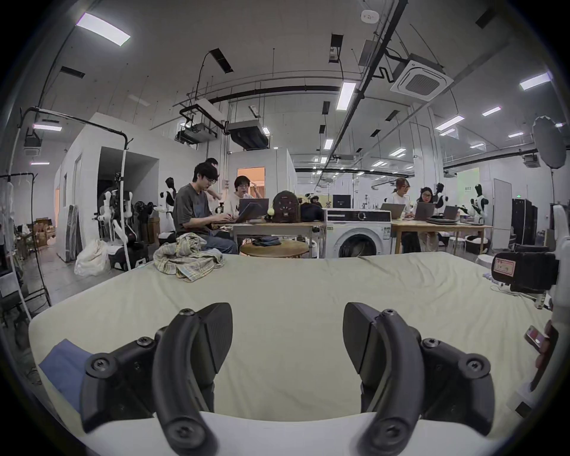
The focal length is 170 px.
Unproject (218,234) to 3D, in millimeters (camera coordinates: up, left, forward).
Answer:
(-62, 685, 1640)

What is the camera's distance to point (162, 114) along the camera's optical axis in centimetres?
405.1

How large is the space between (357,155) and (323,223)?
819.3 centimetres

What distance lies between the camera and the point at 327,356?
269 millimetres

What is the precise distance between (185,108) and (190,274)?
16.148 feet

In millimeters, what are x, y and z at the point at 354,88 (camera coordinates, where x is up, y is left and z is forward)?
(2893, -1436, 2499)

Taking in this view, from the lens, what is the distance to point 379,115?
18.379ft

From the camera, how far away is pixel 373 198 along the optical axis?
284.19 inches

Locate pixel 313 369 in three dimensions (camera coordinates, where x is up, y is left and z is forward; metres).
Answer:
(-0.261, -0.053, 0.239)

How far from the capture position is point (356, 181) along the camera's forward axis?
7.500 metres

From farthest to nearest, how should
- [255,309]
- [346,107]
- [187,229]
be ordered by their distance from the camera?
[346,107], [187,229], [255,309]

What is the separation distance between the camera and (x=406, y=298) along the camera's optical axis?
0.431 metres

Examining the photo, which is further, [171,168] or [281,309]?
[171,168]

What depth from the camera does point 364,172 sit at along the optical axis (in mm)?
7393

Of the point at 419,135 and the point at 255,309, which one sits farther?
the point at 419,135

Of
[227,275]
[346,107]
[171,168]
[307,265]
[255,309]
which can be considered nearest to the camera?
[255,309]

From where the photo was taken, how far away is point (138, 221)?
3.234m

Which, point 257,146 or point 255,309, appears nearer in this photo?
point 255,309

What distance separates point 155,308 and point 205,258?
0.379 meters

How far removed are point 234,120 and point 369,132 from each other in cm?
663.4

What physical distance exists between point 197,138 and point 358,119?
6.802 metres

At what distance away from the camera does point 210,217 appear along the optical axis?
1372 millimetres

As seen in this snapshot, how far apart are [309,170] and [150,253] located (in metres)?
7.260
